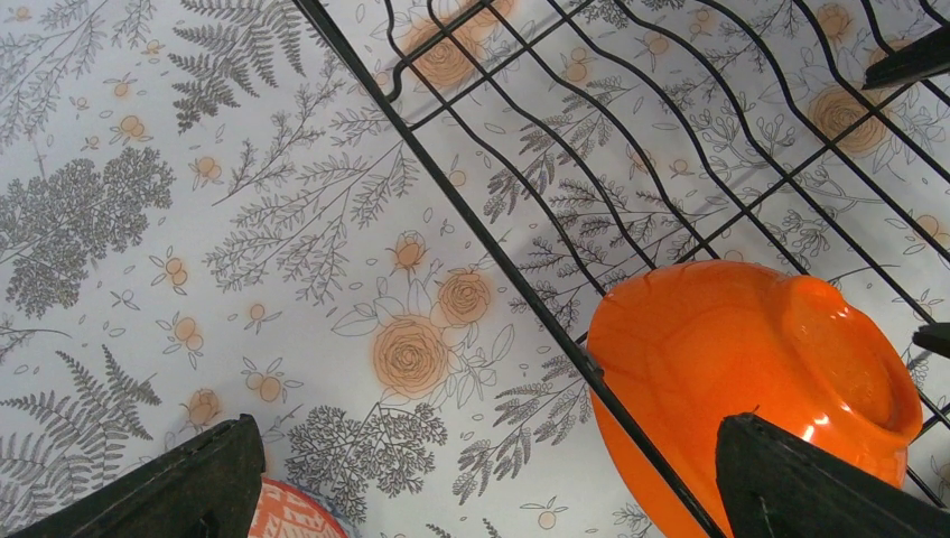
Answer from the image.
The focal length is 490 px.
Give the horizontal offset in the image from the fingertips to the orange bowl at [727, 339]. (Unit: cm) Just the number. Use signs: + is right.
7.3

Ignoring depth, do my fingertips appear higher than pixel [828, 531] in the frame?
yes

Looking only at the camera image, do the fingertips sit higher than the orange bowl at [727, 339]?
no

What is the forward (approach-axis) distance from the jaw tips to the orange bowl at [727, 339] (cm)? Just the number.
5.3

